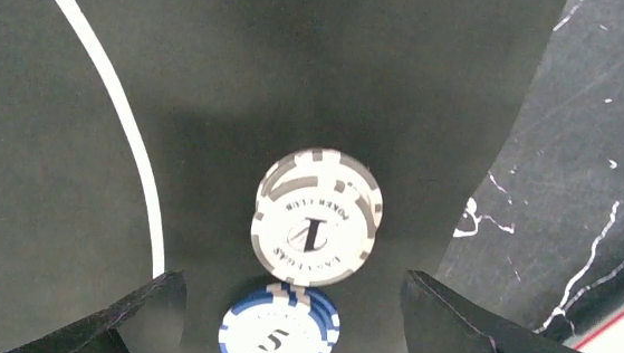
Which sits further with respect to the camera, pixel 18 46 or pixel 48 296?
pixel 48 296

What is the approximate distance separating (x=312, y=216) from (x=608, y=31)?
0.10 metres

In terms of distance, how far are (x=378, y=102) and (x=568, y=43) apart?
5.7 centimetres

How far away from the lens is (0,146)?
0.15 m

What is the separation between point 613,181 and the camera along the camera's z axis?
0.17m

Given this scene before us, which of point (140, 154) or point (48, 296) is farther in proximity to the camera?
point (48, 296)

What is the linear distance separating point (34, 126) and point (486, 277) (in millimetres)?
162

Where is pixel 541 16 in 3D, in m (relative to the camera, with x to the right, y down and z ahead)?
(0.065, -0.045, 0.141)

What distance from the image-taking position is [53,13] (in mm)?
134

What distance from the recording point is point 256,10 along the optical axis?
13.7cm

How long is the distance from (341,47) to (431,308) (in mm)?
76

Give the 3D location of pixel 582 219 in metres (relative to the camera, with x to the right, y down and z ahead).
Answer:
(0.095, 0.015, 0.171)

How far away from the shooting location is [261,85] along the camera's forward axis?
0.477 ft

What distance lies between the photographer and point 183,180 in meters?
0.16

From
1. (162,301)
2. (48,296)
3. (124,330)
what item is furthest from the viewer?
(48,296)

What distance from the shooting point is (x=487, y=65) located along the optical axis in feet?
0.48

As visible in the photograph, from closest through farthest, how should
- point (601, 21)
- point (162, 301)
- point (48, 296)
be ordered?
point (162, 301), point (601, 21), point (48, 296)

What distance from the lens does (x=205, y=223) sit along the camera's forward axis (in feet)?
0.54

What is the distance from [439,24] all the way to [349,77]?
2.9 cm

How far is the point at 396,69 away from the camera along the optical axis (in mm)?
145

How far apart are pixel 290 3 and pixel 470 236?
98 millimetres

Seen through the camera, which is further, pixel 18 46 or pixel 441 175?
pixel 441 175

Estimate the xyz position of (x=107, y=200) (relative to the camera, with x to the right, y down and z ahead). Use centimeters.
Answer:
(-6.8, 0.8, 15.8)
